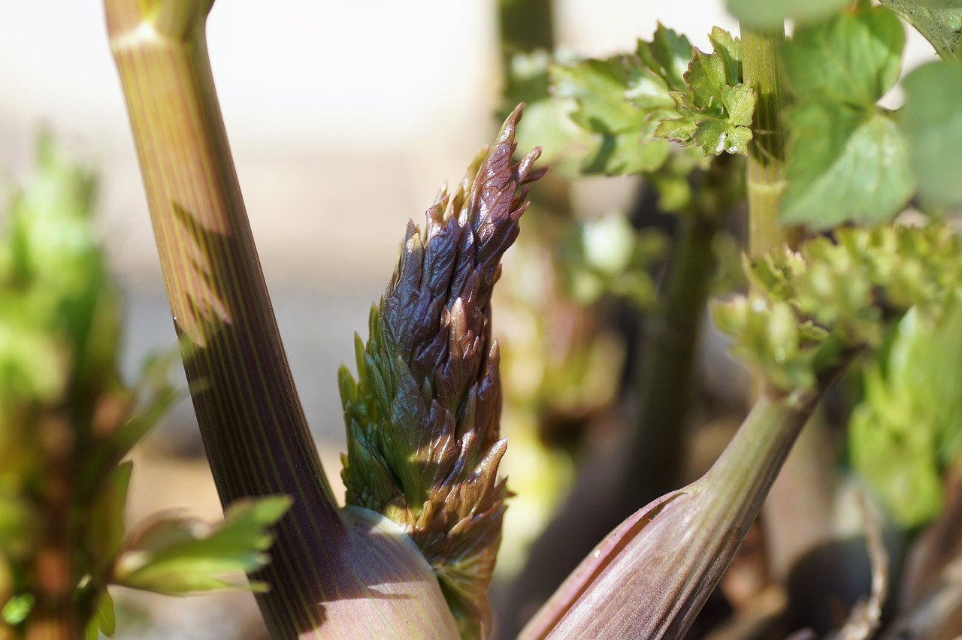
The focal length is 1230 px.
- the spot at pixel (777,292) to the cluster of small buds at (440,384) dist: 4.3 centimeters
- the green foliage at (659,101) distance from lens: 17.4 centimeters
- lens-to-cluster of small buds distance: 15.2 centimeters
